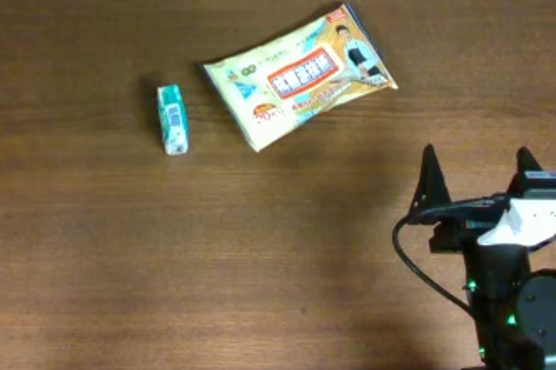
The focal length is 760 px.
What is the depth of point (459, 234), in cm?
69.4
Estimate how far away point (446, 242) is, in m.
0.72
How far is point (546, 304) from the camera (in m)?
0.60
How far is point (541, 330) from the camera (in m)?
0.59
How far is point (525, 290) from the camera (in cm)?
60.6
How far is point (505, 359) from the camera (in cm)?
65.4
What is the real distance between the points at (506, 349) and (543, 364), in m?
0.06
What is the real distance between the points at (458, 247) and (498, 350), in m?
0.10
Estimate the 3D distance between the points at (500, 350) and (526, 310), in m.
0.08
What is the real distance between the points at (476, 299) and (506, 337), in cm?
6.4
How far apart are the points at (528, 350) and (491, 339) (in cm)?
5.9
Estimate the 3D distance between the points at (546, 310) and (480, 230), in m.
0.11
